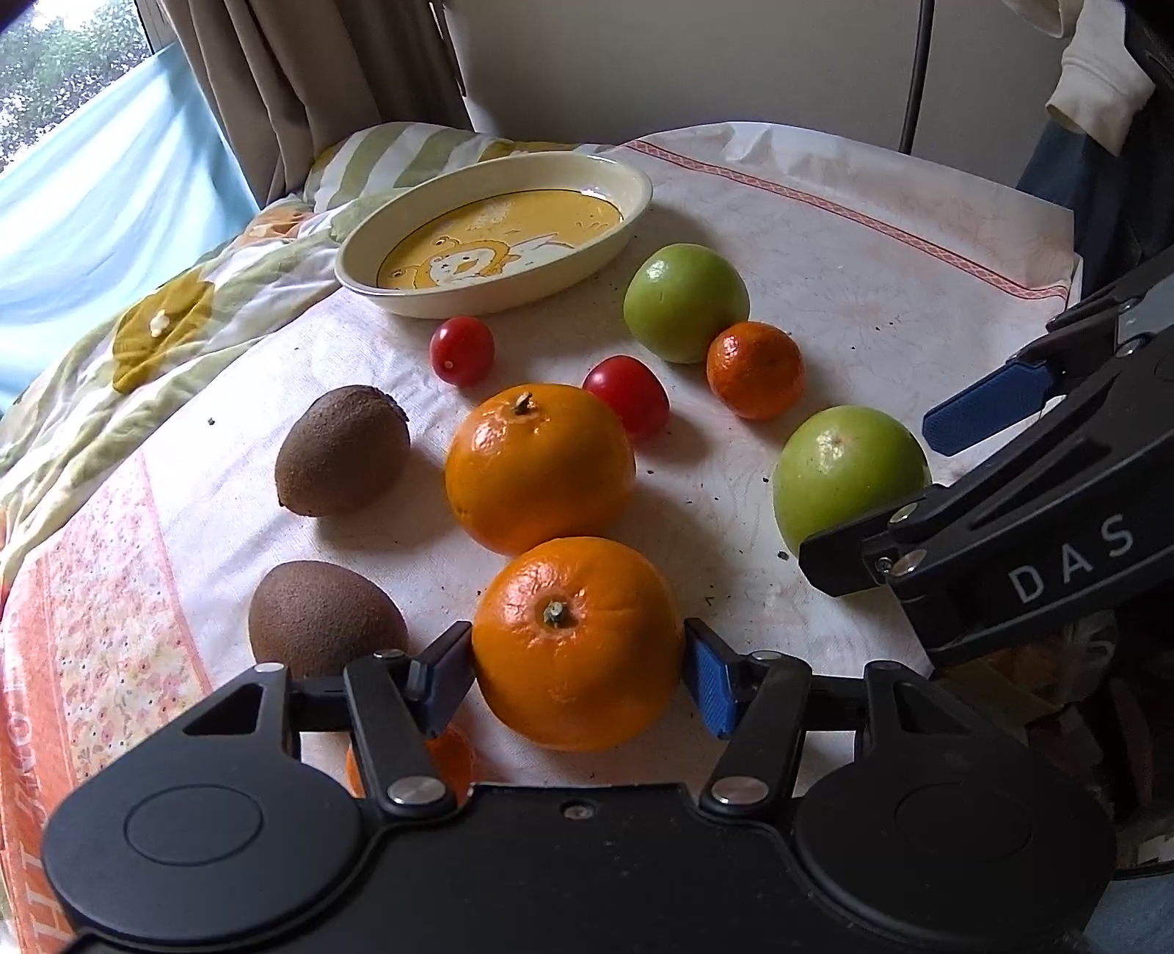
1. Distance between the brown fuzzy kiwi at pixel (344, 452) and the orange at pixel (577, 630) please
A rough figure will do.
13 cm
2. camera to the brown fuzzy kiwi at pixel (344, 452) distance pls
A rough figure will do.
20 cm
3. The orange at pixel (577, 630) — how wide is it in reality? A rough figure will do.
5 cm
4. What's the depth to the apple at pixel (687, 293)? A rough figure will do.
21 cm
